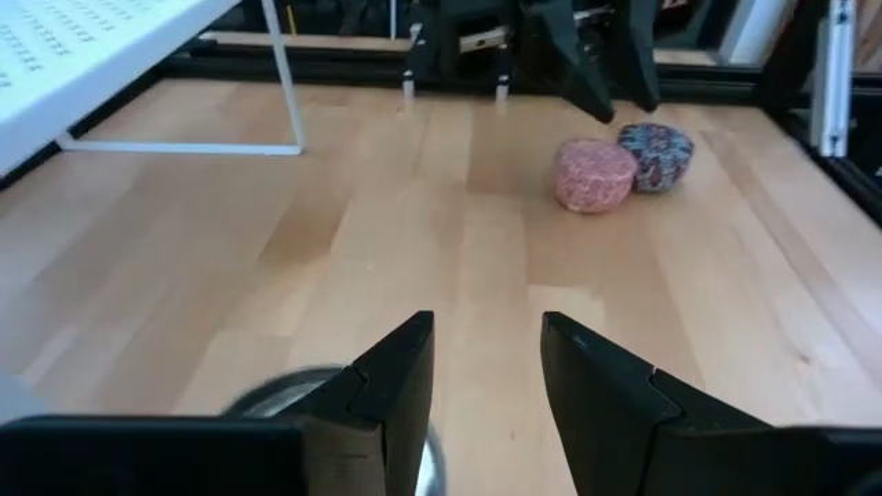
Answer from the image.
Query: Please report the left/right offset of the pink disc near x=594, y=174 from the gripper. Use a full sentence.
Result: The side offset from the fingertips to the pink disc near x=594, y=174 works out to 101 mm to the right.
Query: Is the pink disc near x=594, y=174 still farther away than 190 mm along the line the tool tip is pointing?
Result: Yes
